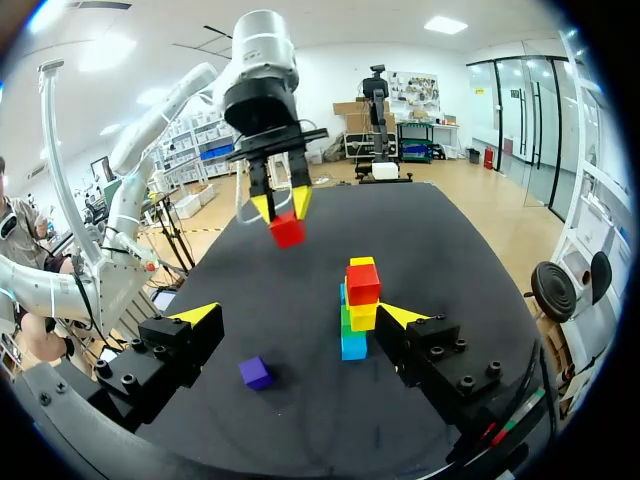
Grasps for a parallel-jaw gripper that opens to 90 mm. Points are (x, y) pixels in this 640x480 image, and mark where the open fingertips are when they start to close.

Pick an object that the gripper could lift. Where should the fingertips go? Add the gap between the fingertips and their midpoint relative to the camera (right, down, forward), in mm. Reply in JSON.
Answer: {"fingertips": [[241, 383], [277, 368]], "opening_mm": 53, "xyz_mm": [-59, 181, 216]}

